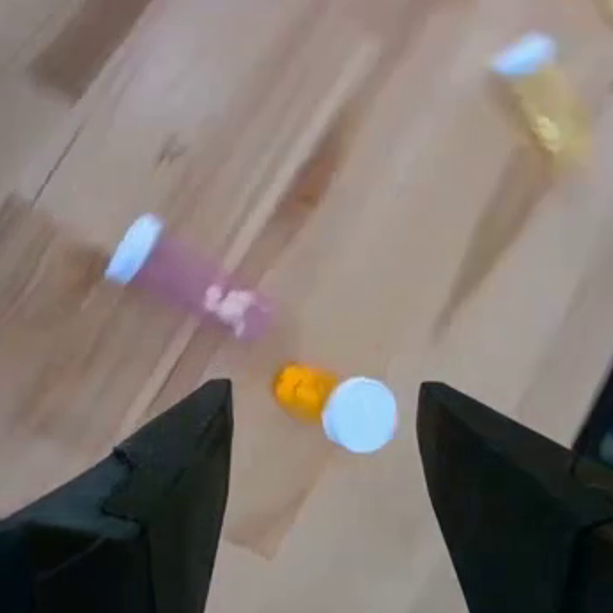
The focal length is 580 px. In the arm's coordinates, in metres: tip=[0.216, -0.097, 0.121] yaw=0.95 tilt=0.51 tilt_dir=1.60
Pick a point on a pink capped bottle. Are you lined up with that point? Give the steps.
Pink capped bottle: at (186, 280)
Where the gripper would land: (172, 340)
Offset right in the image ~ 0.006 m
Offset up in the image ~ 0.025 m
Image right, in the arm's axes = (cos(yaw), sin(yaw)) = (cos(0.95), sin(0.95)) = (0.582, 0.813)
Image up, in the arm's axes = (-sin(yaw), cos(yaw)) = (-0.813, 0.582)
Move = offset right * image right + offset up * image up = 0.006 * (0.582, 0.813) + 0.025 * (-0.813, 0.582) = (-0.017, 0.019) m
Goal = tip + move = (0.216, -0.097) + (-0.017, 0.019) = (0.199, -0.078) m
Length of the move = sqrt((-0.017)**2 + 0.019**2) = 0.025 m
Lined up (within 0.02 m)? 0.025 >= 0.02, so no
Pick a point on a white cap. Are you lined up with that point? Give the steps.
White cap: at (330, 406)
Where the gripper would land: (172, 340)
Offset right in the image ~ 0.042 m
Offset up in the image ~ -0.019 m
Image right, in the arm's axes = (cos(yaw), sin(yaw)) = (cos(0.95), sin(0.95)) = (0.582, 0.813)
Image up, in the arm's axes = (-sin(yaw), cos(yaw)) = (-0.813, 0.582)
Move = offset right * image right + offset up * image up = 0.042 * (0.582, 0.813) + (-0.019) * (-0.813, 0.582) = (0.040, 0.023) m
Goal = tip + move = (0.216, -0.097) + (0.040, 0.023) = (0.256, -0.074) m
Length of the move = sqrt(0.040**2 + 0.023**2) = 0.046 m
Lined up (within 0.02 m)? 0.046 >= 0.02, so no
